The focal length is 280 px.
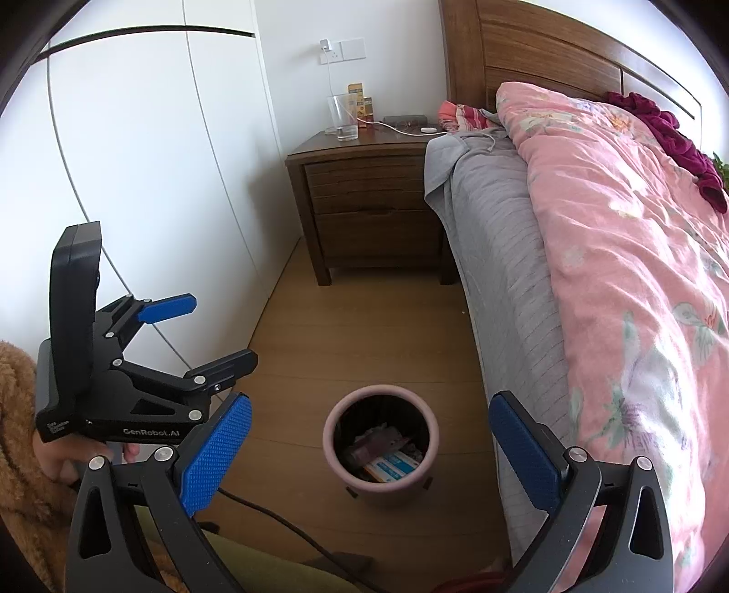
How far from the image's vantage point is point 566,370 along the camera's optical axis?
19.8 centimetres

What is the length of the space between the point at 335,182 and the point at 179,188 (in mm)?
424

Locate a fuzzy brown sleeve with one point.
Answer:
(17, 411)

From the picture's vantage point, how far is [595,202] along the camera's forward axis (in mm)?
227

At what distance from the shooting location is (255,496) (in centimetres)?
52.9

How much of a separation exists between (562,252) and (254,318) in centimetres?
89.3

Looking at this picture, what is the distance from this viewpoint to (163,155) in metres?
0.424

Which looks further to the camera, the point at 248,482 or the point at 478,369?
the point at 478,369

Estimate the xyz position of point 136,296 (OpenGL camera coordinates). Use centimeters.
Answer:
(-45.9, 3.5, -41.3)

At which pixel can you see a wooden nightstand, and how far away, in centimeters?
(369, 195), 74.6 centimeters

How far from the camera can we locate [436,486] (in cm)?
52.3

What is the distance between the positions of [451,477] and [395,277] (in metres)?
0.695

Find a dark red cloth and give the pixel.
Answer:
(675, 137)

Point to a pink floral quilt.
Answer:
(638, 229)

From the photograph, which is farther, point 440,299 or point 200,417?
point 440,299

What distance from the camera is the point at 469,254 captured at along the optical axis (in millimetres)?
523

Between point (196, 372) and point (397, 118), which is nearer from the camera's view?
point (196, 372)

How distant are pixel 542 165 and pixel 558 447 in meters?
0.432

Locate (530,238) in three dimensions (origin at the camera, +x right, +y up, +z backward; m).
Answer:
(0.209, 0.098, -0.311)

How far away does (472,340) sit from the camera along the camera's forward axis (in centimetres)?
78.9

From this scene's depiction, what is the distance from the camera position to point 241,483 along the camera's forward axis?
0.553m
